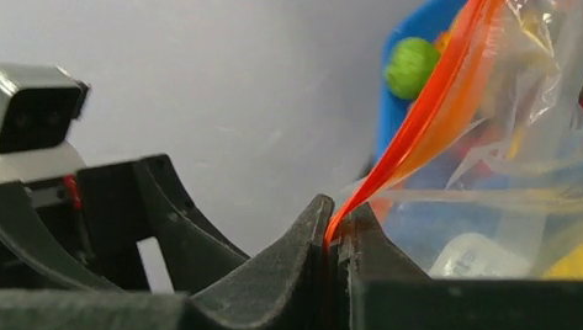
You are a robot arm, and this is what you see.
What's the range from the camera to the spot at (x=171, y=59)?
29.8 in, roughly.

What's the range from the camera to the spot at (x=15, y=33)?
27.0 in, roughly.

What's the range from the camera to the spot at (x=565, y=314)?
1.3 in, roughly.

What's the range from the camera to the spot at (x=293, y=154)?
32.9 in, roughly.

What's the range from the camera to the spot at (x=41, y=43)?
27.5 in, roughly.

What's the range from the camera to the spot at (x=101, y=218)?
12.2 in, roughly.

